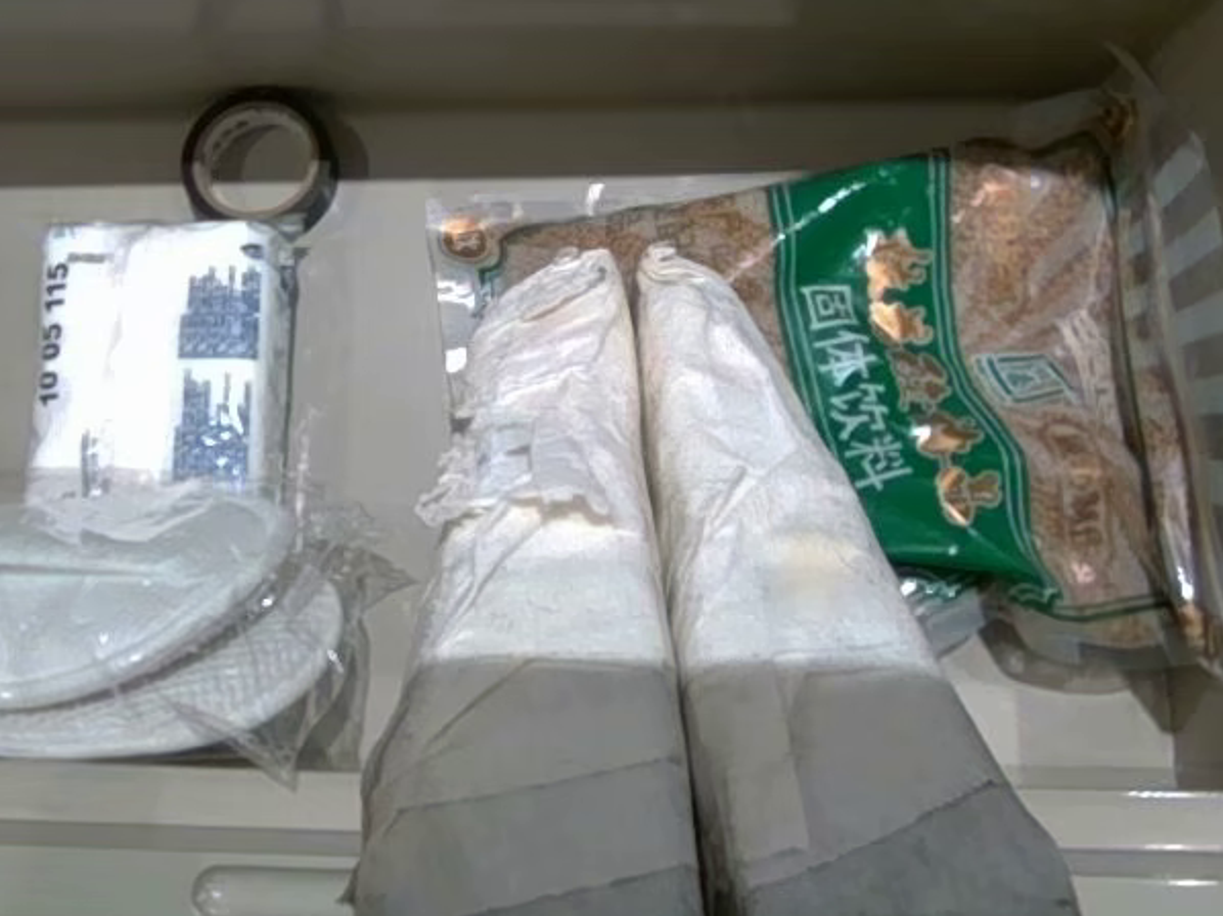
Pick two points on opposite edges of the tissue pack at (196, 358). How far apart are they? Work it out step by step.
Actual size ≈ 9.3 cm
Edges: (39, 350), (292, 363)
Size in the image = sqrt((292 - 39)^2 + (363 - 350)^2) = 253 px
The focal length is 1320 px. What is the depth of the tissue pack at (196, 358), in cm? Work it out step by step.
Depth = focal length * actual size / size in the image = 1320 * 9.3 / 253 = 48.5 cm
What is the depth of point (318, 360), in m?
0.519
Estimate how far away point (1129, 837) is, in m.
0.342
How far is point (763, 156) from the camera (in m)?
0.523
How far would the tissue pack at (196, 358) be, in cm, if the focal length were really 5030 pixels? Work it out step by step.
Depth = focal length * actual size / size in the image = 5030 * 9.3 / 253 = 184.9 cm
